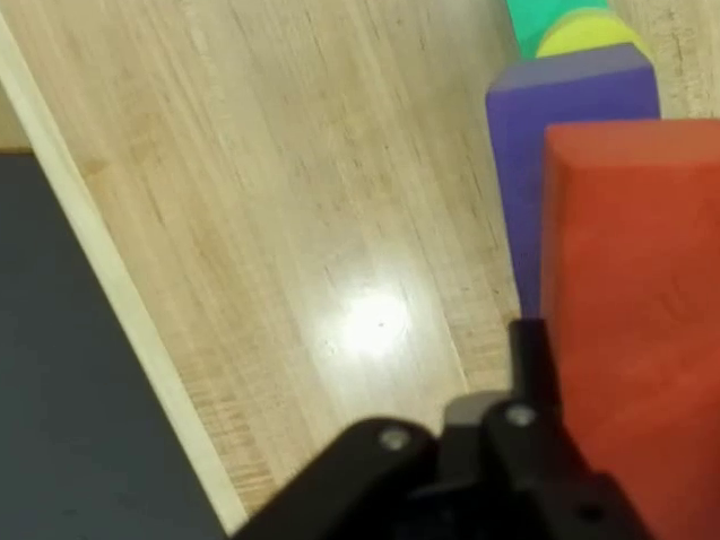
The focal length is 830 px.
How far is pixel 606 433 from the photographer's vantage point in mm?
139

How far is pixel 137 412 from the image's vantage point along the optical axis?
177.3 cm

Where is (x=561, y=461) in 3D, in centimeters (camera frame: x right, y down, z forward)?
(2.7, 2.6, 10.8)

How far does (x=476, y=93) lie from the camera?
40.2cm

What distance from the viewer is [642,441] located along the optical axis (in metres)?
0.138

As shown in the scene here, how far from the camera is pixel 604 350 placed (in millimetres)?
133

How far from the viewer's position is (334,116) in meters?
0.423

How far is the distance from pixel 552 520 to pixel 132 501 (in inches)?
74.51

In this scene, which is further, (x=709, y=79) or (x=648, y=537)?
(x=709, y=79)

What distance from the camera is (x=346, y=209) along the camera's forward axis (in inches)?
17.24

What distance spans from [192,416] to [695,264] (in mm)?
415

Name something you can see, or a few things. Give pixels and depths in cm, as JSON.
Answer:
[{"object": "brick", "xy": [665, 271], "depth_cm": 12.6}]

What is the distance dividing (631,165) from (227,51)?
33.3 cm

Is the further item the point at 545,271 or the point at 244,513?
the point at 244,513

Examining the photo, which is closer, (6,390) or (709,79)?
(709,79)

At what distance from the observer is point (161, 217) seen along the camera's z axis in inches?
18.24

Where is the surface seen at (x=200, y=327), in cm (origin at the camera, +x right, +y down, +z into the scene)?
(-8.7, 3.2, 48.1)

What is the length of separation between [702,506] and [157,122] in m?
0.365
